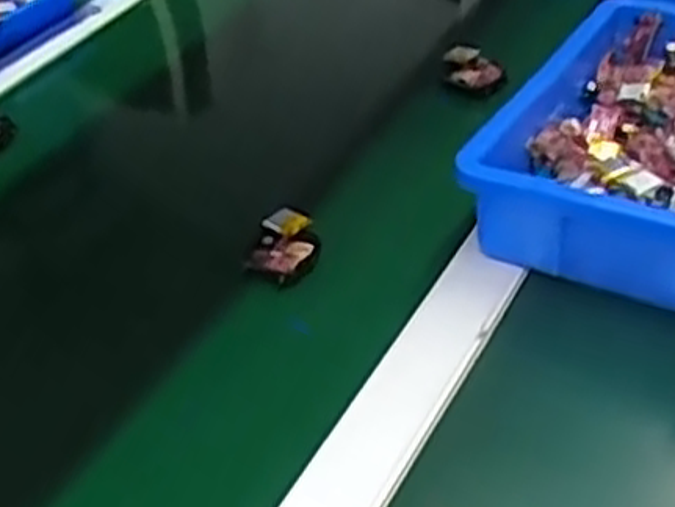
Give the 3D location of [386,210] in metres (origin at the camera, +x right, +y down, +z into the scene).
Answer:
(0.033, -0.030, 0.737)

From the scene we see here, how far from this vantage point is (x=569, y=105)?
0.690m

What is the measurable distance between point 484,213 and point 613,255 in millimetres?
71

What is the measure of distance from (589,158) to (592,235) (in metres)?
0.097

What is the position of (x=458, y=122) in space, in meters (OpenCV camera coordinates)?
(0.083, -0.091, 0.746)

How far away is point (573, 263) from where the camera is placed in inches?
22.26

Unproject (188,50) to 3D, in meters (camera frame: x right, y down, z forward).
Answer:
(-0.354, -0.483, 2.476)

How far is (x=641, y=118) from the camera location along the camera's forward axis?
65.9 cm

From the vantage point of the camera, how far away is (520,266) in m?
0.587

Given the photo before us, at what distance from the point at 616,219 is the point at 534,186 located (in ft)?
0.137

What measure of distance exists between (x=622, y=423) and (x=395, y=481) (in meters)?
0.133

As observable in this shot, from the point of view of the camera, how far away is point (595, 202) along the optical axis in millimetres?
529

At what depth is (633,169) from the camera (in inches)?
24.24

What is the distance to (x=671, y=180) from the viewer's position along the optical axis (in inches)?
24.72

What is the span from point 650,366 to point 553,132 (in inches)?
6.03

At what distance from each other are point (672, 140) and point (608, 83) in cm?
6.6

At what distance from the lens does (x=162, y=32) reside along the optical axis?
243.9 centimetres

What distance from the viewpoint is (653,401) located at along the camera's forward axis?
1.783ft
